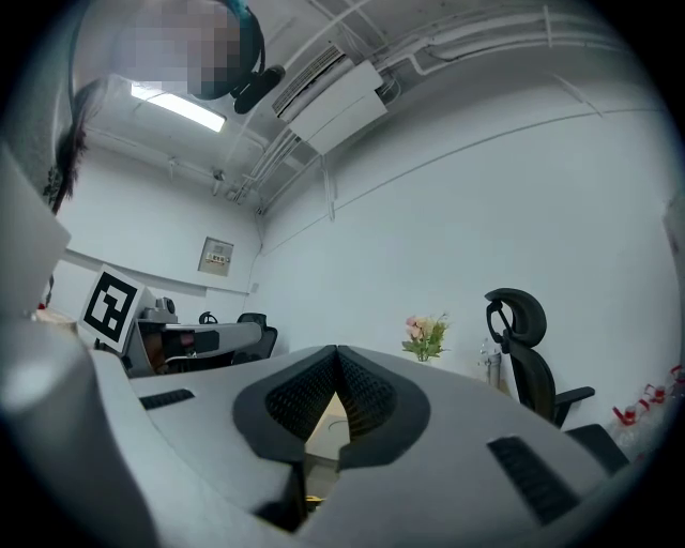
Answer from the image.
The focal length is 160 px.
the depth at the spot at pixel <476, 324>?
Answer: approximately 2.1 feet
Where along the depth axis is the spot at pixel <232, 183>, counting from the camera?
Answer: approximately 7.1 feet
The spot at pixel <256, 268> to the spot at pixel <232, 183>, how far?
Answer: approximately 4.8 feet
Quick one: depth of the spot at pixel <314, 345>?
Answer: approximately 4.4 feet
What's the range from the camera to the spot at pixel <243, 130>?
Answer: approximately 4.3 feet
Measure how far the spot at pixel <222, 252> and the spot at pixel <314, 345> are from each other.
Answer: approximately 6.9 feet
